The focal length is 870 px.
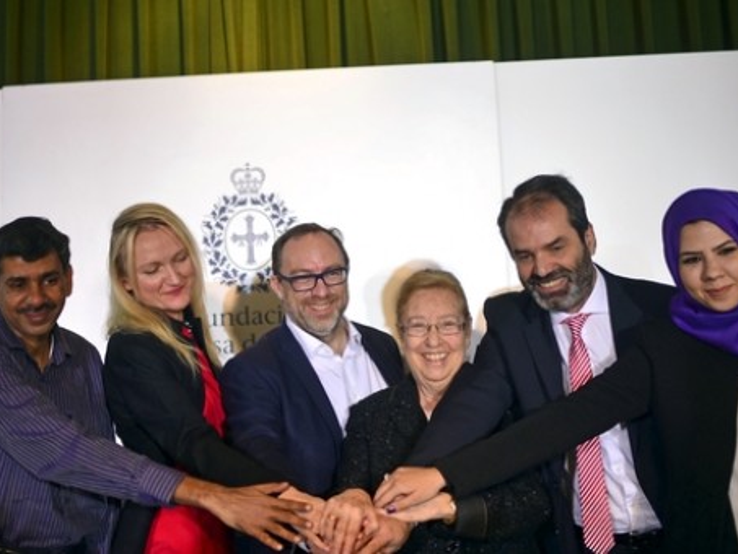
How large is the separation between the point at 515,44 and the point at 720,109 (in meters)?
0.88

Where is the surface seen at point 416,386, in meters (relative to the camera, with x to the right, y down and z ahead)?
(0.14, 0.31, 2.50)

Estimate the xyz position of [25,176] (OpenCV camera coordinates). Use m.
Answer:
(-1.25, -0.36, 3.17)

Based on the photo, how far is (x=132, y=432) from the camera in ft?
8.83

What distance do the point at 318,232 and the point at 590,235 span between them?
0.90 metres

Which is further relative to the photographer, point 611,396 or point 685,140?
point 685,140

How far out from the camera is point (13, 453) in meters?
2.48

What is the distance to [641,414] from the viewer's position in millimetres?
2438

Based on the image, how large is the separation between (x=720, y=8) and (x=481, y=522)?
257 cm

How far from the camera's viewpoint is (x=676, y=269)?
2488 millimetres

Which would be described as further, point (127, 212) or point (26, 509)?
point (127, 212)

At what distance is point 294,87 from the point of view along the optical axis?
3162 mm

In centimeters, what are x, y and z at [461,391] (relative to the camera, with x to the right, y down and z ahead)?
(26, 32, 246)

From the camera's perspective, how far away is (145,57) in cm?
355

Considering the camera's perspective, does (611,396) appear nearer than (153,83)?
Yes

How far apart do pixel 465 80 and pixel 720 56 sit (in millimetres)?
949

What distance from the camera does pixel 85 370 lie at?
2.80 m

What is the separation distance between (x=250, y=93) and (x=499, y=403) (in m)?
1.45

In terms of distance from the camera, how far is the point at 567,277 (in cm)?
268

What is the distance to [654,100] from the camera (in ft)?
10.4

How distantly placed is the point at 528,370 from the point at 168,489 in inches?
43.4
